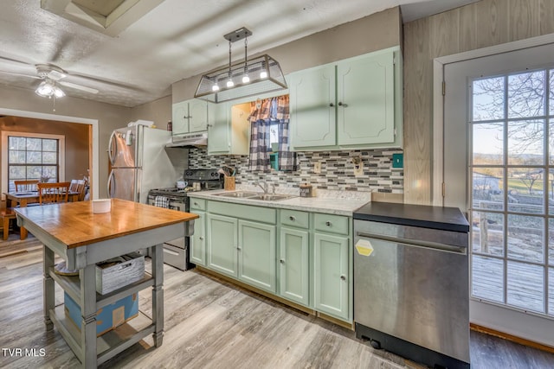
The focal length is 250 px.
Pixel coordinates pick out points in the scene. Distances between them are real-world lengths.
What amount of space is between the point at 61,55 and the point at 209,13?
1932 millimetres

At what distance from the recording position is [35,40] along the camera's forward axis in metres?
2.37

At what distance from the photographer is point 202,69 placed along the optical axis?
3160mm

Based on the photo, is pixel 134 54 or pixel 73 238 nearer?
pixel 73 238

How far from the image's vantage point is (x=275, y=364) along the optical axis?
1543 mm

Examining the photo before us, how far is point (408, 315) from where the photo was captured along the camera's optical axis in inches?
61.7

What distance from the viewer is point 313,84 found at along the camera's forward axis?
2.21 meters

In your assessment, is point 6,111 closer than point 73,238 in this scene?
No

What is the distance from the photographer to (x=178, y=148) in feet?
12.1

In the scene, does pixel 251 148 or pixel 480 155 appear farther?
pixel 251 148

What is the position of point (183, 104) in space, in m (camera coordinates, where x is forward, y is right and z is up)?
(3.38, -1.26, 1.07)

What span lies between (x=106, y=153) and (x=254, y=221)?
12.0ft

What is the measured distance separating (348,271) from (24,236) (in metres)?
5.25

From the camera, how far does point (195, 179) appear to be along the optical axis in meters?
3.52

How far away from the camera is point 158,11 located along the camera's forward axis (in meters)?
1.96

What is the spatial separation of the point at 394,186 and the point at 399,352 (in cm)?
119

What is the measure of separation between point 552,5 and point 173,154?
3.88 m

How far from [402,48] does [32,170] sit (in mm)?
7437

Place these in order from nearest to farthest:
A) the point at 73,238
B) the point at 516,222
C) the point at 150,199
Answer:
the point at 73,238 < the point at 516,222 < the point at 150,199

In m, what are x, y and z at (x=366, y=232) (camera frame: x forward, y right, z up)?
(1.68, 0.60, -0.32)

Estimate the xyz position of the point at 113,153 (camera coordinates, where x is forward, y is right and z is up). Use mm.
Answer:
(3633, -2355, 450)

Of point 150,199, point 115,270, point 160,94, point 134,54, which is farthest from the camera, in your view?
point 160,94

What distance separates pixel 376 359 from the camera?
1.58 m
